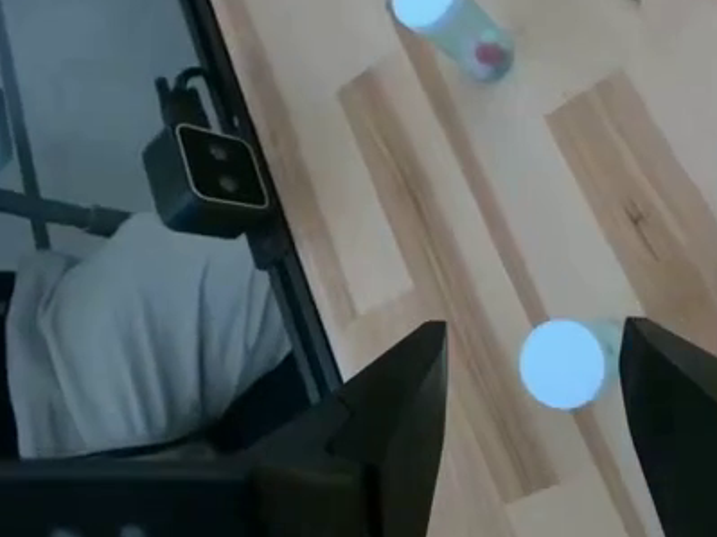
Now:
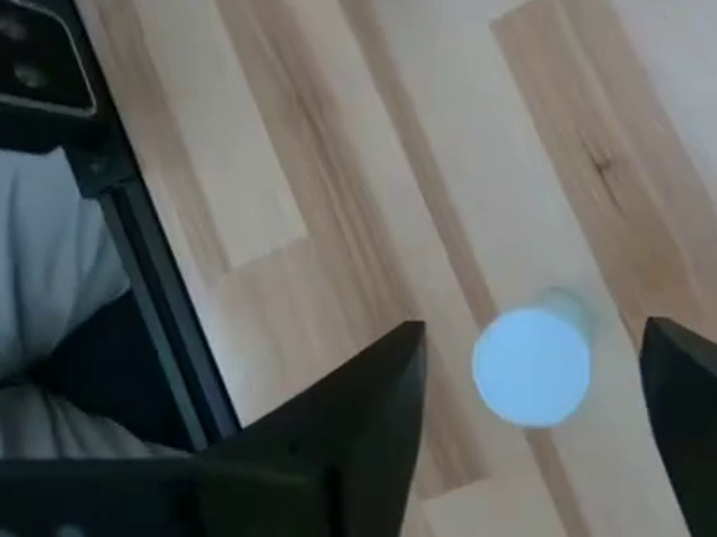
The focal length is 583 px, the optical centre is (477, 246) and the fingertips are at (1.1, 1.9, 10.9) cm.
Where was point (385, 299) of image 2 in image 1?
[471, 332]
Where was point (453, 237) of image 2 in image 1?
[522, 281]
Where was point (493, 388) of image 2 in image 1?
[534, 381]
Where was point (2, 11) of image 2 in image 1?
[214, 143]
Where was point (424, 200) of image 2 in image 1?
[498, 251]
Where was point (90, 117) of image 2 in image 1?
[265, 208]
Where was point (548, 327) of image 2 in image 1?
[576, 334]
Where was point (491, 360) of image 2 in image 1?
[532, 362]
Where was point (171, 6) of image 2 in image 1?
[318, 126]
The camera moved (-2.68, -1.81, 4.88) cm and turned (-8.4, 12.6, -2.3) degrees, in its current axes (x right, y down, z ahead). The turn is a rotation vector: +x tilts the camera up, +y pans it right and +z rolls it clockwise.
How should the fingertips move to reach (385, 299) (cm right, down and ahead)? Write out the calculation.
In image 1: (471, 332)
Lens distortion: small
Without the rotation = (471, 332) rotated by (8.4, -12.6, 2.3) degrees = (339, 244)
Shift in y = 244 - 299 = -55 px
Pixels from centre = 244 - 246 = -2 px
Depth = (focal length * move down - pixels from centre * move ahead) / shift = (583 * (-1.81) - (-2) * 4.88) / (-55) = (-1055.23 - (-9.76)) / (-55) = -1045.47 / (-55) = 19.0 cm
Right of the camera = (x - centre x) * depth / focal length = (385 - 477) * 19.0 / 583 = -3.0 cm
Down from the camera = (y - centre y) * depth / focal length = (299 - 246) * 19.0 / 583 = 1.7 cm
From the fingertips = (right, down, depth) - fingertips = (-3.0, 1.7, 19.0) - (1.1, 1.9, 10.9) = (-4.1, -0.2, 8.1) cm
Is that point where the fingertips would close? no
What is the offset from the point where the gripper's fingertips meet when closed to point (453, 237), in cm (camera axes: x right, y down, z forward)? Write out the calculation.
In image 1: (522, 281)
Lens distortion: small
Without the rotation = (522, 281) rotated by (8.4, -12.6, 2.3) degrees = (393, 194)
Shift in x = 393 - 453 = -60 px
Pixels from centre = 393 - 477 = -84 px
Depth = (focal length * move right - pixels from centre * move ahead) / shift = (583 * (-2.68) - (-84) * 4.88) / (-60) = (-1562.44 - (-409.92)) / (-60) = -1152.52 / (-60) = 19.2 cm
Right of the camera = (x - centre x) * depth / focal length = (453 - 477) * 19.2 / 583 = -0.8 cm
Down from the camera = (y - centre y) * depth / focal length = (237 - 246) * 19.2 / 583 = -0.3 cm
From the fingertips = (right, down, depth) - fingertips = (-0.8, -0.3, 19.2) - (1.1, 1.9, 10.9) = (-1.9, -2.2, 8.3) cm
Is that point where the fingertips would close? no
